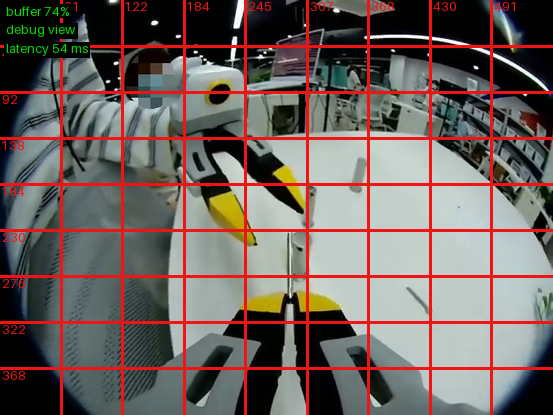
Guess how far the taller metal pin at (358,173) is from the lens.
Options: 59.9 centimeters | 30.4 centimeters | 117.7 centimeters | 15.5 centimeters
30.4 centimeters
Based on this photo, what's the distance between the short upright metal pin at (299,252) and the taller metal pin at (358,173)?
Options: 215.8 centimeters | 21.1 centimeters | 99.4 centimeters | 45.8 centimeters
21.1 centimeters
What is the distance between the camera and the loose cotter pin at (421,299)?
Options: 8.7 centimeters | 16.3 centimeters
16.3 centimeters
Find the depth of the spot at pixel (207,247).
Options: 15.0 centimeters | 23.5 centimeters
23.5 centimeters
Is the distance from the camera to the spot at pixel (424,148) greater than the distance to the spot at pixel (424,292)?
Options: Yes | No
Yes
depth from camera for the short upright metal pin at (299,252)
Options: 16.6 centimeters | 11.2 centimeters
16.6 centimeters
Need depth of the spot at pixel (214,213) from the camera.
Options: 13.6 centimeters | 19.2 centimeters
13.6 centimeters
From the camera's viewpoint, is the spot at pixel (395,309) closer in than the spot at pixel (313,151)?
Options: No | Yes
Yes
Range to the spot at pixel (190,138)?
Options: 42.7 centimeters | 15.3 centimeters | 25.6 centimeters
15.3 centimeters
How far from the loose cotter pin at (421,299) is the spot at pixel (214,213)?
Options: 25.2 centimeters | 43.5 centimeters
25.2 centimeters
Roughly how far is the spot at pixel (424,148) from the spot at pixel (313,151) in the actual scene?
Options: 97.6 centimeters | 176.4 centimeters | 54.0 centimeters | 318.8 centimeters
54.0 centimeters
